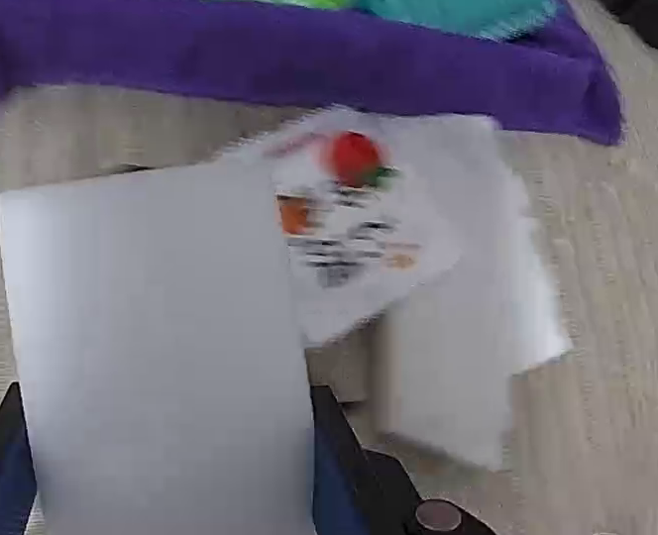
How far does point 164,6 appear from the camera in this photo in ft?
0.469

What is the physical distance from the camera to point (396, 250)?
0.628 feet

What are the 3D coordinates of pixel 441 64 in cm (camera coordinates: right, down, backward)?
(4.0, -6.6, -19.3)

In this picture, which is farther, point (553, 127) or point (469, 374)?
point (553, 127)

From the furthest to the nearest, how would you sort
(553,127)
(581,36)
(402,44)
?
1. (553,127)
2. (581,36)
3. (402,44)

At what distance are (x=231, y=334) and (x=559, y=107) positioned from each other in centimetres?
19.5

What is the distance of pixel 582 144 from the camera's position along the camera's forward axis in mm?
261

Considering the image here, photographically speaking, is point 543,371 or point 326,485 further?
point 543,371

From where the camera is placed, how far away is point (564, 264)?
0.745ft

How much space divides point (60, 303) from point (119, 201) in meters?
0.018

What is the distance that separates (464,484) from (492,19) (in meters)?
0.163

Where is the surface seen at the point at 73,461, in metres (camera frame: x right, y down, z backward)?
(-0.040, 0.032, -0.089)

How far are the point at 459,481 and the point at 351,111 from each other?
124 millimetres

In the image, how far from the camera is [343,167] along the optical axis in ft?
0.633

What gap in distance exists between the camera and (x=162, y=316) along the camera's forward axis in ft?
0.296

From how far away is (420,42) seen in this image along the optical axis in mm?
183

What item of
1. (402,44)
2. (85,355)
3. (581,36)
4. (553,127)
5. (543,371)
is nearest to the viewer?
(85,355)

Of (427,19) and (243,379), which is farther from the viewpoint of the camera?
(427,19)

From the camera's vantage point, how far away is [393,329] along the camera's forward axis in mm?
182

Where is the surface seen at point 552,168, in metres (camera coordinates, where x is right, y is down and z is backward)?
(0.096, -0.039, -0.243)

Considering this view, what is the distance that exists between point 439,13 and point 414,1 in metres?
0.010

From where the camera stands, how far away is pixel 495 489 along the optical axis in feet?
0.591

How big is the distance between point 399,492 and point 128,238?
5.6 centimetres
